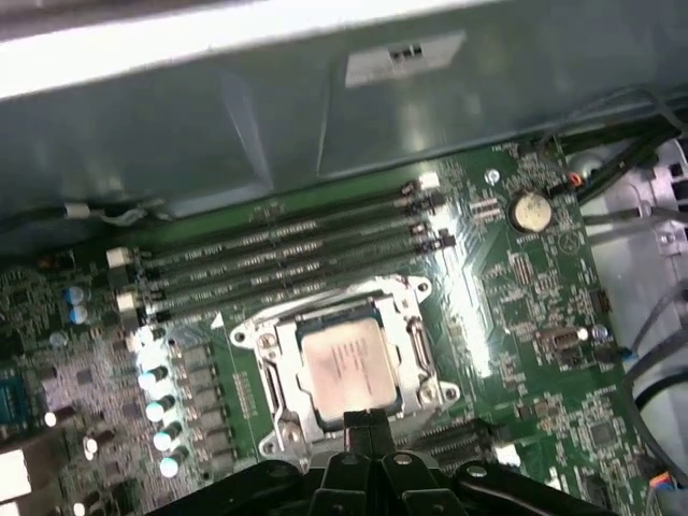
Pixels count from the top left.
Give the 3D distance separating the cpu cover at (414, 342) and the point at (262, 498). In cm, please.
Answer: Around 12.9 cm.
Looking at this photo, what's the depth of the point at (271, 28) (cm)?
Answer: Around 6.6 cm.
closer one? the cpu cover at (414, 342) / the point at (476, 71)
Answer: The point at (476, 71) is the nearer one.
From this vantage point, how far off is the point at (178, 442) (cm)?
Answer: I'd say 20.2 cm.
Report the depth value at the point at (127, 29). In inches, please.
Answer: It's 2.5 in away.
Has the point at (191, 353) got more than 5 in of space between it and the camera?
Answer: Yep.
